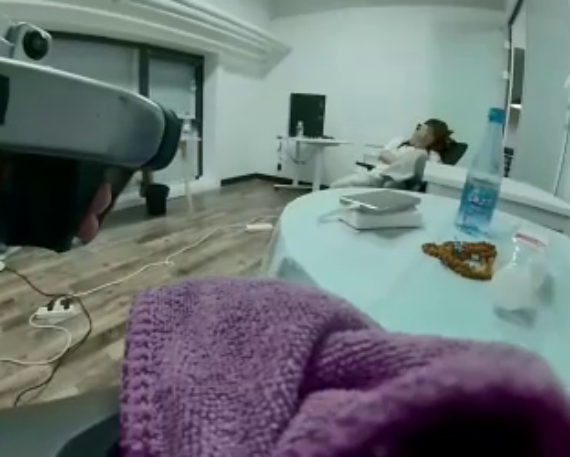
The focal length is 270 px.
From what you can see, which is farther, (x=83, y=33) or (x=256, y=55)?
(x=256, y=55)

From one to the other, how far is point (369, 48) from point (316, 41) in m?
0.76

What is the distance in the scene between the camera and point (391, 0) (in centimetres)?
284.1

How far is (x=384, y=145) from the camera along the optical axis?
11.235ft

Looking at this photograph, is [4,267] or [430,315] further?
[4,267]

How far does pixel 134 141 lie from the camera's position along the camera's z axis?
81 millimetres

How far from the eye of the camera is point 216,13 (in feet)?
8.04

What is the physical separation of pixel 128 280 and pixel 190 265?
1.349 ft

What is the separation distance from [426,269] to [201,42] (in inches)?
146.35

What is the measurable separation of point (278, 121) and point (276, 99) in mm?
339

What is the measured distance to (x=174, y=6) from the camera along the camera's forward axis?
2.09m

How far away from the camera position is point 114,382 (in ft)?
2.62

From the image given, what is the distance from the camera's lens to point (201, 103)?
358.1cm

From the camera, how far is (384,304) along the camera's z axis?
0.847 ft

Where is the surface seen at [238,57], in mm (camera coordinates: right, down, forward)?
(-599, -2467, 3564)

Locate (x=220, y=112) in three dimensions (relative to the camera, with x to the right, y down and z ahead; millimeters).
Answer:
(-866, -1627, 3591)

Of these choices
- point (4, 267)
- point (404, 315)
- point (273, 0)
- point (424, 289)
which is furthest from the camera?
point (273, 0)

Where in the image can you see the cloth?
(335, 414)
